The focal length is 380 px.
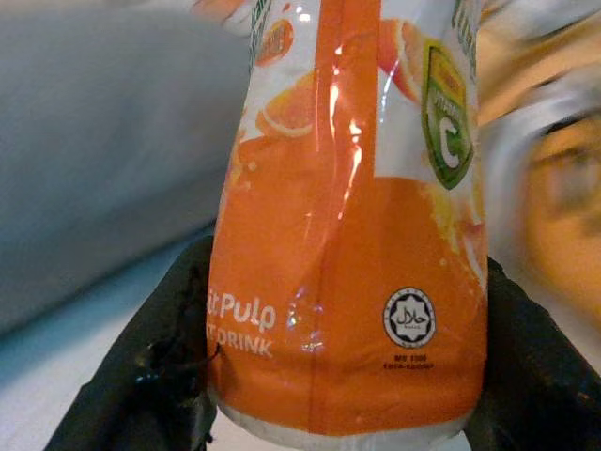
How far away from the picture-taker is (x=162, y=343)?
6.0cm

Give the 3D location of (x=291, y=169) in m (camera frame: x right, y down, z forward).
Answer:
(-0.002, -0.008, 0.063)

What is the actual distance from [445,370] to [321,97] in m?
0.049

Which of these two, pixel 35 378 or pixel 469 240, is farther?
pixel 35 378

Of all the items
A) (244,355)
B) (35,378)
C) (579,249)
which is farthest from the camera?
(35,378)

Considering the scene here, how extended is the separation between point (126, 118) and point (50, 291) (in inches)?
4.42

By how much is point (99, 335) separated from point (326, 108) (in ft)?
0.720

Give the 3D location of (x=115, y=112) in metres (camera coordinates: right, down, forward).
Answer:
(-0.088, -0.052, 0.181)

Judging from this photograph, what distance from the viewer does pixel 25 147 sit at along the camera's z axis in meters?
0.166

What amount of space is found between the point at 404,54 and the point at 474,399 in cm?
6.0

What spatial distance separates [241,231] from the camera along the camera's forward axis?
0.065 m

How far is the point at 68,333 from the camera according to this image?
0.228 metres

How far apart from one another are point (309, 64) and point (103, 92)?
0.514 feet

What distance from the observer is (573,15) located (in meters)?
0.223

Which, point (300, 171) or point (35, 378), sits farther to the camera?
point (35, 378)

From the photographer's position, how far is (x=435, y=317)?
0.200 ft

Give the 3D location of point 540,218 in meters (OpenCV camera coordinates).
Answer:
(0.101, -0.001, 0.160)

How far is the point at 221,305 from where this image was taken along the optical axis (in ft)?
0.213

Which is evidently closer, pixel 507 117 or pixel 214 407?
pixel 214 407

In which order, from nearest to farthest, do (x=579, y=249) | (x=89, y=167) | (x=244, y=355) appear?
(x=244, y=355) → (x=579, y=249) → (x=89, y=167)

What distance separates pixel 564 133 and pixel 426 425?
0.567 ft

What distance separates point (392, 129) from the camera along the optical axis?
0.198 ft

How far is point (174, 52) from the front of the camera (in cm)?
20.1
